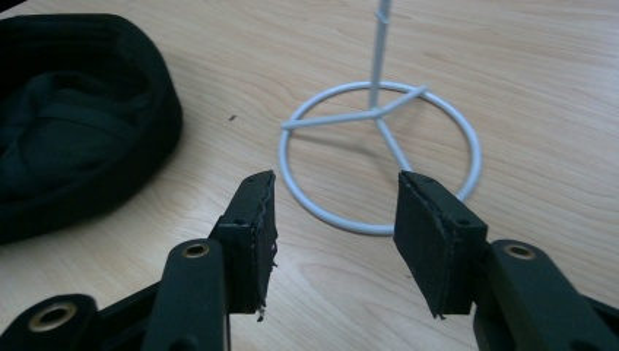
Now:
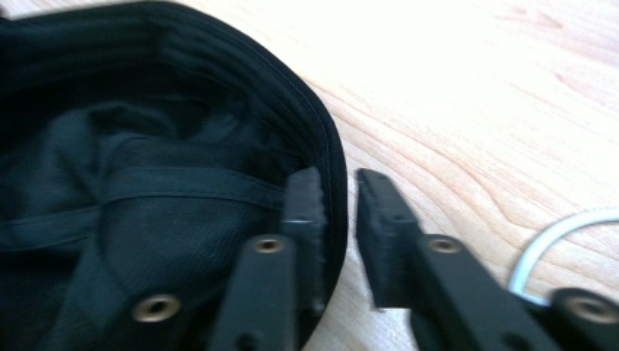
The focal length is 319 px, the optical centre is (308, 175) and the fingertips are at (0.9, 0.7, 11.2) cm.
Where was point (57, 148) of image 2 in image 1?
[32, 92]
